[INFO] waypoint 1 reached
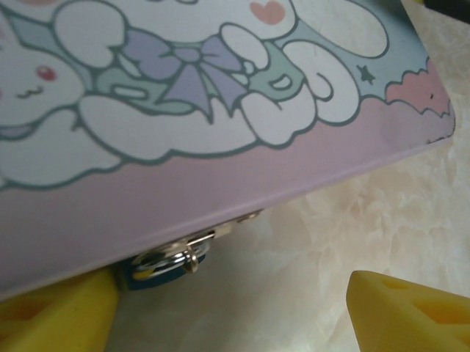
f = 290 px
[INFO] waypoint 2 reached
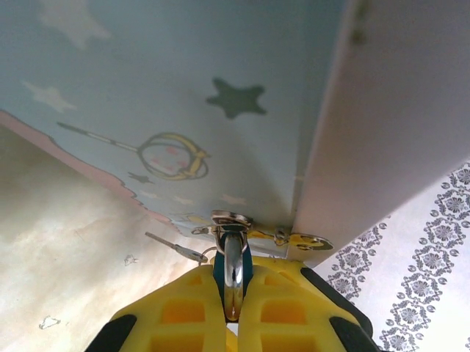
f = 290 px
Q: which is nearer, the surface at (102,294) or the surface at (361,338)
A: The surface at (361,338)
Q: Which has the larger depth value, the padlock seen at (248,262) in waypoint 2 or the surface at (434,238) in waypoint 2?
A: The surface at (434,238) in waypoint 2
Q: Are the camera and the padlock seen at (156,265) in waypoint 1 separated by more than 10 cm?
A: No
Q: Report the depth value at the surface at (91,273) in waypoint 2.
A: 14.4 cm
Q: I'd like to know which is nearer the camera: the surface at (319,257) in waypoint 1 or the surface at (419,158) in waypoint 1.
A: The surface at (319,257) in waypoint 1
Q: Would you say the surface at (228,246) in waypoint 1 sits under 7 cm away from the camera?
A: No
